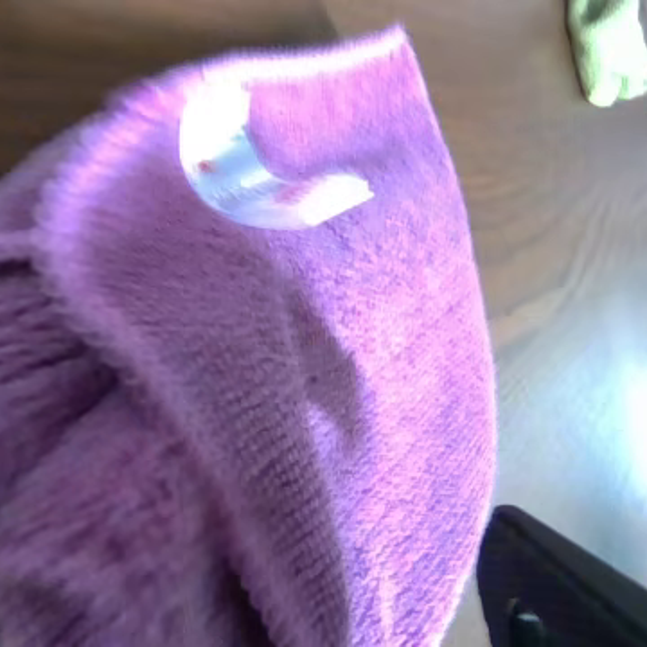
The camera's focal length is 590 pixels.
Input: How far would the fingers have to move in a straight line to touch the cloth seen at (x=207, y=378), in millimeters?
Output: The gap is 35 mm.
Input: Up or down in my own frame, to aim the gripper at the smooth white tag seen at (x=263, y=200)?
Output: Move up.
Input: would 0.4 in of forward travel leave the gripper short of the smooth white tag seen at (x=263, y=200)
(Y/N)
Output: Y
